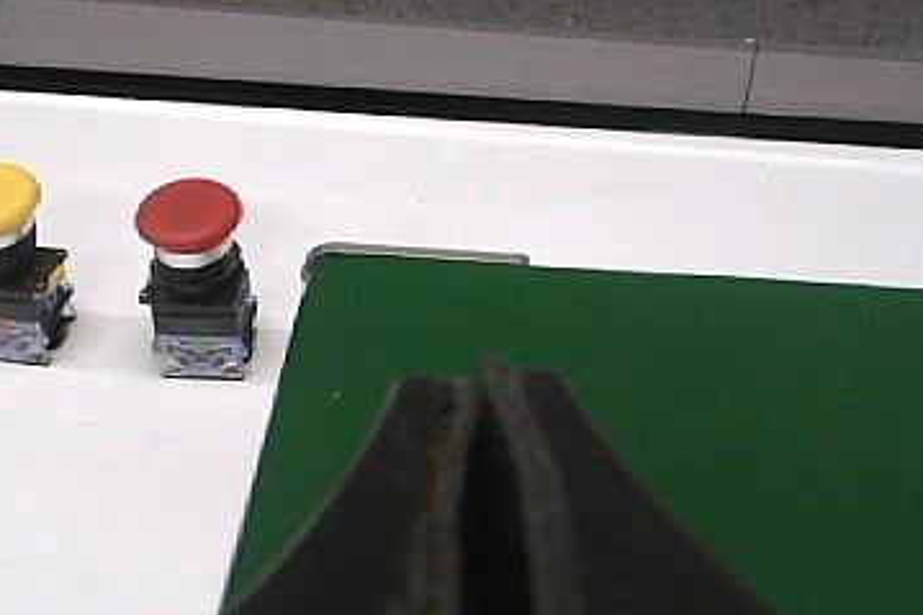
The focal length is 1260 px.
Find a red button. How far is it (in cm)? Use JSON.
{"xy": [186, 217], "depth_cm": 46.5}
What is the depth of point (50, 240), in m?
0.568
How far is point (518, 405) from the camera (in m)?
0.104
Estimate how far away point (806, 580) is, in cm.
35.3
